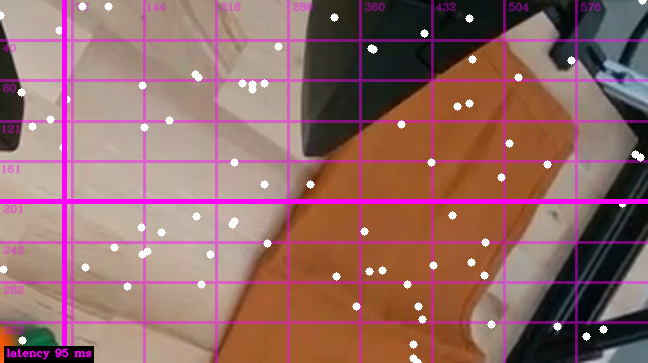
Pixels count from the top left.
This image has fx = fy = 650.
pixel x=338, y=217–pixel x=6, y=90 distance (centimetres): 35.6
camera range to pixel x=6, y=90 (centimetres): 9.9
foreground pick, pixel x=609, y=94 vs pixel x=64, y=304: pixel x=64, y=304
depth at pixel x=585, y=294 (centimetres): 66.0
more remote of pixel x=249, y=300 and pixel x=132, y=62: pixel x=249, y=300
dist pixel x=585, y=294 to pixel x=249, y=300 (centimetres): 38.4
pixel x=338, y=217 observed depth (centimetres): 44.8
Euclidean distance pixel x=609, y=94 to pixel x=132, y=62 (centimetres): 43.9
